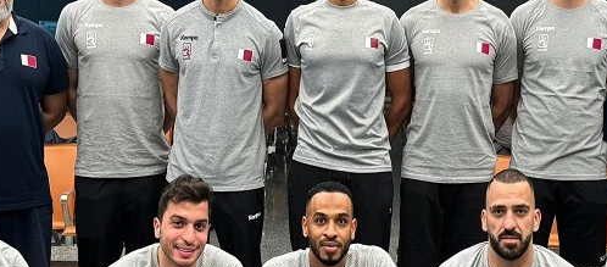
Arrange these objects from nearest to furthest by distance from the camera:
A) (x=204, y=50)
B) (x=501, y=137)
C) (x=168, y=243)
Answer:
(x=168, y=243)
(x=204, y=50)
(x=501, y=137)

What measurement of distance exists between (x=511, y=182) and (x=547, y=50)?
3.82 feet

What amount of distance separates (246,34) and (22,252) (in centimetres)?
118

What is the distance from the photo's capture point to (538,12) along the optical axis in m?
4.71

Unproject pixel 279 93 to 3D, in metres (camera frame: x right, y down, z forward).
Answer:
(-0.09, -0.16, 4.71)

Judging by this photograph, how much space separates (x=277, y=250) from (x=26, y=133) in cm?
434

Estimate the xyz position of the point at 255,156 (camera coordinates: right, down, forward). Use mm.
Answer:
(-180, 88, 4571)

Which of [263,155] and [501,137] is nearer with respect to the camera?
[263,155]

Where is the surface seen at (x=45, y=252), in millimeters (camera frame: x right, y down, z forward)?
(-994, 464, 4725)

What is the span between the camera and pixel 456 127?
461 cm

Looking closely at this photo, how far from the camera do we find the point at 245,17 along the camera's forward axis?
183 inches

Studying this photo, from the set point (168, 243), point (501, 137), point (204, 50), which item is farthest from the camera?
point (501, 137)

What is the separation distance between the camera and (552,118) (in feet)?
15.1

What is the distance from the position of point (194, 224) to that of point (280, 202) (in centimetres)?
831

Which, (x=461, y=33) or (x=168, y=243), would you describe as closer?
(x=168, y=243)

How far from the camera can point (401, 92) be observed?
4.75 m

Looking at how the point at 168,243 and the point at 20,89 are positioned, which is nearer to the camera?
the point at 168,243

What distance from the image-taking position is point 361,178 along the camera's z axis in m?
4.57

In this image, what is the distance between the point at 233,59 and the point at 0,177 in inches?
37.7

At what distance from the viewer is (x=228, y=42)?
15.0 ft

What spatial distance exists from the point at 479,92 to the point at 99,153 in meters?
1.48

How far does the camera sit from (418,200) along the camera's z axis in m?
4.66

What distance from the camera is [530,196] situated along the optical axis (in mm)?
3594
